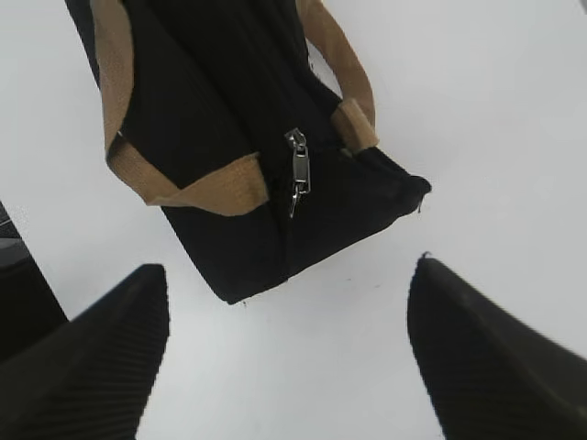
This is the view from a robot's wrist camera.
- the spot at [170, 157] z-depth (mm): 270
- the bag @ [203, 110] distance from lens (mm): 246
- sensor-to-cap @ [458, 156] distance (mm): Not in view.
